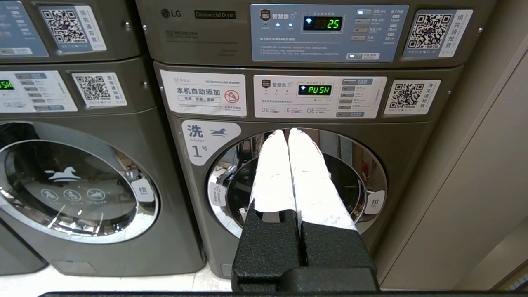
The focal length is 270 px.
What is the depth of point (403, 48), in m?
0.512
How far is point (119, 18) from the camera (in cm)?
53.2
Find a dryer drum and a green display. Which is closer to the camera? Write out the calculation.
Dryer drum: pixel (354, 167), depth: about 71.4 cm
Green display: pixel (318, 90), depth: about 56.7 cm
Comparison: 56.7 < 71.4
Closer to the camera: green display
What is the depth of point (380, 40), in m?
0.498
